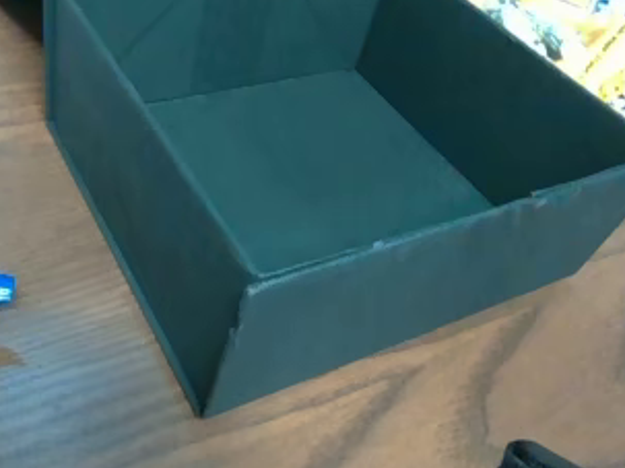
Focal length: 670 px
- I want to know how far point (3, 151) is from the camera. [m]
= 0.304
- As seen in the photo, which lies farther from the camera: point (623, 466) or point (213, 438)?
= point (623, 466)
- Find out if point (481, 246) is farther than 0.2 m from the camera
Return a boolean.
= True
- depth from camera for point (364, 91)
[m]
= 0.412
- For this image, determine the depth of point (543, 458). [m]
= 0.092
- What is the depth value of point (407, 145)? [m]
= 0.387
